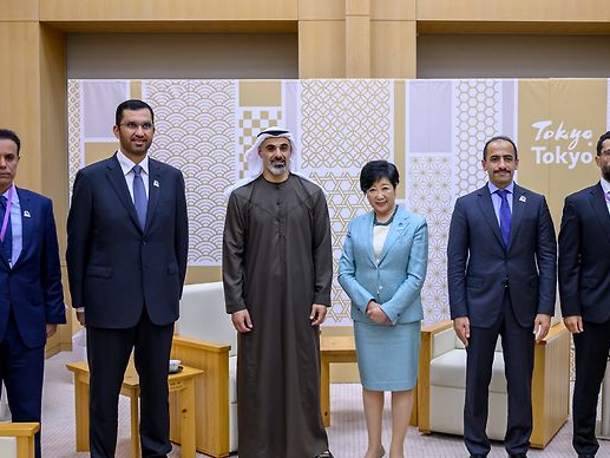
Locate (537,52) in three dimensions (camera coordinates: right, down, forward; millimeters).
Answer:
(2172, -1648, 7170)

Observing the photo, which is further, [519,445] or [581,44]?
[581,44]

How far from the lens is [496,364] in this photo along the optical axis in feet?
14.4

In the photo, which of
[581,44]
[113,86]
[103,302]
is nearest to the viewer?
[103,302]

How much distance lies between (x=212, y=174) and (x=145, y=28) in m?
2.00

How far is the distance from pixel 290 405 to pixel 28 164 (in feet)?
13.5

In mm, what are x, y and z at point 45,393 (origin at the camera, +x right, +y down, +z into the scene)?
(-1874, 1188, 5538)

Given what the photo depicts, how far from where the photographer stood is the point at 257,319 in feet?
11.5

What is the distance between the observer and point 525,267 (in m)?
3.62

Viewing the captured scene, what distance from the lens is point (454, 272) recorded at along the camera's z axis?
12.1 ft

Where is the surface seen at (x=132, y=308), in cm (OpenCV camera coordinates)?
(-75, 34, 332)

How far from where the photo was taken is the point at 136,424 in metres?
3.86

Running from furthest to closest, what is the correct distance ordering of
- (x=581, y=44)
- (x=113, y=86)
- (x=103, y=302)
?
(x=581, y=44), (x=113, y=86), (x=103, y=302)

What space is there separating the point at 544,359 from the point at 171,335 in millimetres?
2060

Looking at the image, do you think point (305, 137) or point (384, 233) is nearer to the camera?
point (384, 233)

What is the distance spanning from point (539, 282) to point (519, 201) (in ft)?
1.31

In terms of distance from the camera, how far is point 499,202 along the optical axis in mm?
3700

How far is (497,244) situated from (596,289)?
52cm

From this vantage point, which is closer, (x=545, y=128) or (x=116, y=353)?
(x=116, y=353)

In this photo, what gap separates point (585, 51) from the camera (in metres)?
7.17

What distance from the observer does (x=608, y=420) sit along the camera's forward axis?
442 cm

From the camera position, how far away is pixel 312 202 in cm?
359

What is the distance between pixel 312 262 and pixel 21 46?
4.21m
